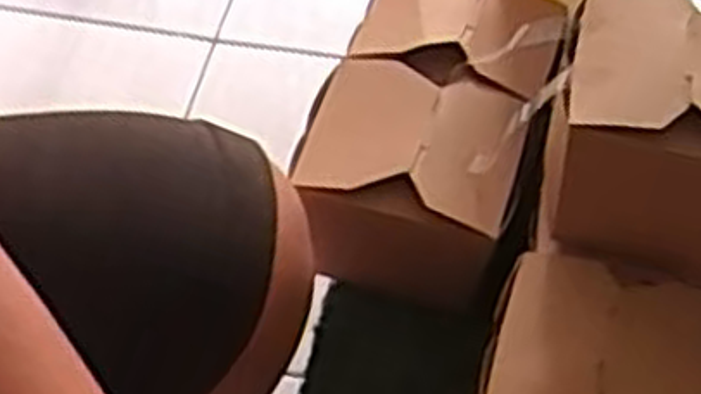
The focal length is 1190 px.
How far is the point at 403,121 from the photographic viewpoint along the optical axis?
0.564m

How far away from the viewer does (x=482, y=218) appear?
530mm

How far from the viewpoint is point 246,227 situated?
0.468m

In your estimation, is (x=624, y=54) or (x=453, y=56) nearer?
(x=624, y=54)

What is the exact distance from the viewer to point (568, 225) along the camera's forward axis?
1.655 feet

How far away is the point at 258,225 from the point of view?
1.534ft

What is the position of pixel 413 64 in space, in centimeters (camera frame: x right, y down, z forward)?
(3.0, -6.4, 57.6)

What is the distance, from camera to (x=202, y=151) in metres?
0.476

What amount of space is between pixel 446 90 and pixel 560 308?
0.125 metres

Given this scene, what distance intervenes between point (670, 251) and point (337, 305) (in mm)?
182

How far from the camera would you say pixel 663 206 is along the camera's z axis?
1.564 feet

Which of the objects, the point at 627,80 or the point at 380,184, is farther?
the point at 380,184

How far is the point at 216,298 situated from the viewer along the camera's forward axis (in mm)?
472

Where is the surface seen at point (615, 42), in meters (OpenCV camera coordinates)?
(0.107, -0.063, 0.478)

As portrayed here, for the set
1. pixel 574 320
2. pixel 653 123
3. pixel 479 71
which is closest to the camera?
pixel 653 123

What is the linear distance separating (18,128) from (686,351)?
0.280 meters

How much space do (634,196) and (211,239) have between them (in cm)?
17.0

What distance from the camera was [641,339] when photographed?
487mm

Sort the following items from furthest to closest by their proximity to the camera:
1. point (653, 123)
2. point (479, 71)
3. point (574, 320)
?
1. point (479, 71)
2. point (574, 320)
3. point (653, 123)

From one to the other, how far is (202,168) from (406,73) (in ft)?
0.466

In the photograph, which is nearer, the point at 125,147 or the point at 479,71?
the point at 125,147

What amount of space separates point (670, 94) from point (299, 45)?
3.065 ft

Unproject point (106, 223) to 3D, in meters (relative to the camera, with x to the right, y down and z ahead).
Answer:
(-0.095, 0.011, 0.473)
